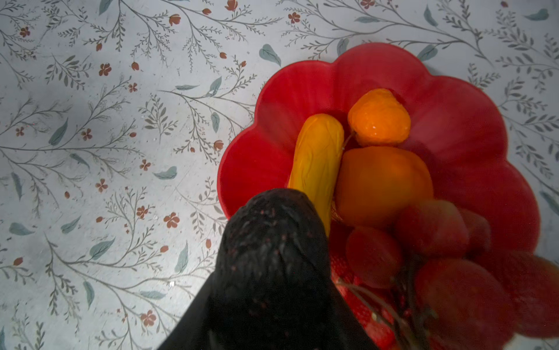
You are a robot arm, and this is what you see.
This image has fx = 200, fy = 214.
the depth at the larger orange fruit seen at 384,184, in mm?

I'd estimate 144 mm.

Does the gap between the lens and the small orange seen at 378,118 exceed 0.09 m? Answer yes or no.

Yes

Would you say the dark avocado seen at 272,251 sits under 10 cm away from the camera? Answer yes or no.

Yes

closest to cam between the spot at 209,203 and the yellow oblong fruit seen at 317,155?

The yellow oblong fruit seen at 317,155 is in front.

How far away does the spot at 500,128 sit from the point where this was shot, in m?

Roughly 0.162 m from the viewpoint.

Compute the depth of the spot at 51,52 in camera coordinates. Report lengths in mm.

Somewhere near 252 mm.

